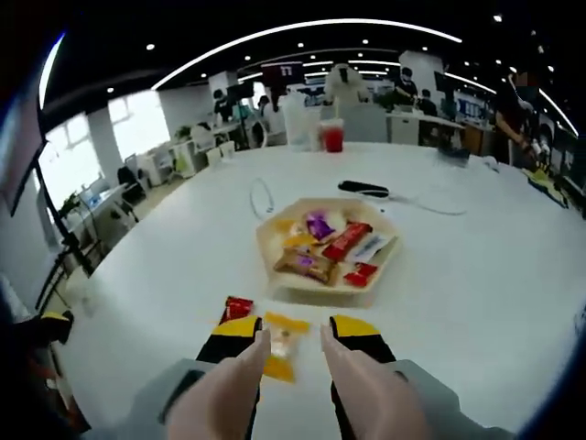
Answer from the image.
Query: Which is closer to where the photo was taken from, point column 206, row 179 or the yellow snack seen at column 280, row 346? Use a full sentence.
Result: Between point column 206, row 179 and the yellow snack seen at column 280, row 346, the one closer to the camera is the yellow snack seen at column 280, row 346.
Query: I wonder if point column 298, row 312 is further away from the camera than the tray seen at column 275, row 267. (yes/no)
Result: no
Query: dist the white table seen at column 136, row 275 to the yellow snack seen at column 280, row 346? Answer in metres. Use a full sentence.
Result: The distance of the white table seen at column 136, row 275 from the yellow snack seen at column 280, row 346 is about 0.35 metres.
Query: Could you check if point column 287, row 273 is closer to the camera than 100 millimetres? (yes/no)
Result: no
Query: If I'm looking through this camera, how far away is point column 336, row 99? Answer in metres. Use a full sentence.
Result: The range from the camera to point column 336, row 99 is 0.61 metres.
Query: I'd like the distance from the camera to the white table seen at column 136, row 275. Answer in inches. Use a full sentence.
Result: In camera coordinates, the white table seen at column 136, row 275 has a depth of 12 inches.
